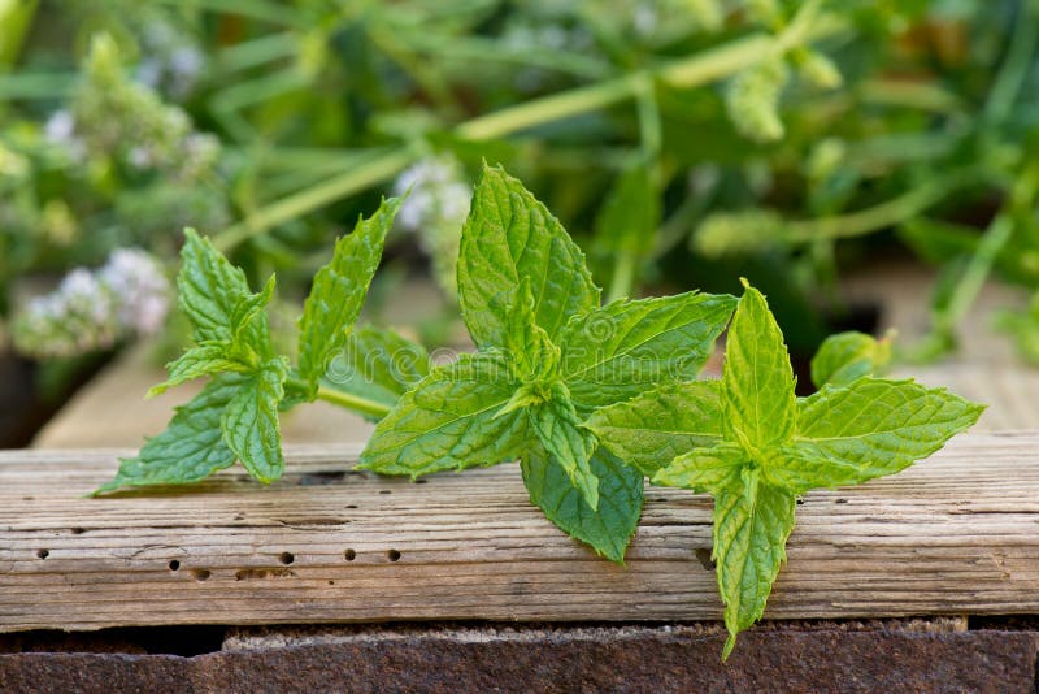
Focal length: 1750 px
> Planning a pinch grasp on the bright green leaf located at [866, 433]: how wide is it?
1.7 cm.
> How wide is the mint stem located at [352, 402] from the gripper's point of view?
0.3 cm.
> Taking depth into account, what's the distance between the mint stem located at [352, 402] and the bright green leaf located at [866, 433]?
10.4 cm.
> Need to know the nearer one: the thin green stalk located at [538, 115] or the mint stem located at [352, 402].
The mint stem.
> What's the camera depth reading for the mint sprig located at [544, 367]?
32.8 cm.
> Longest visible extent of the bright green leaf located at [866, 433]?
4.1 cm.
